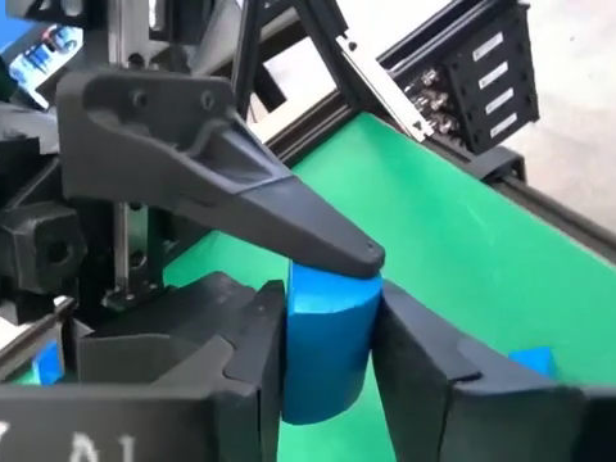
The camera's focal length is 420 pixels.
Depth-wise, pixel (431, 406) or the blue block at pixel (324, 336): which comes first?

pixel (431, 406)

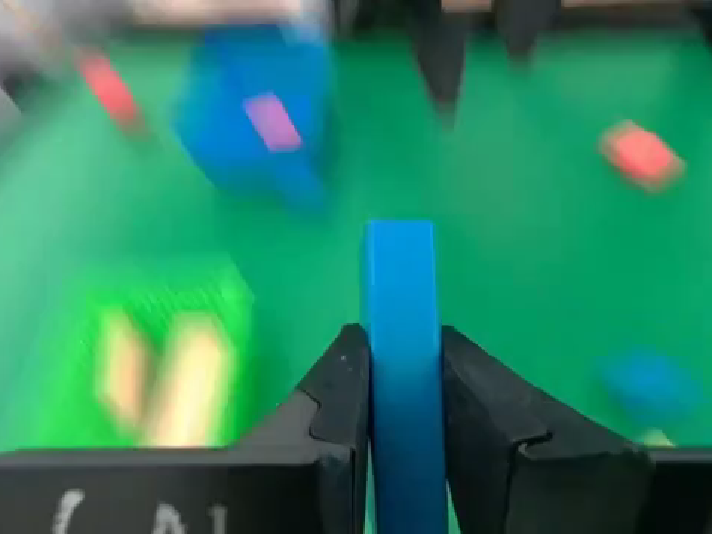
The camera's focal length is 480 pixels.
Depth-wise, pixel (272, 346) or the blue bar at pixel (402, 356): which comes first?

the blue bar at pixel (402, 356)

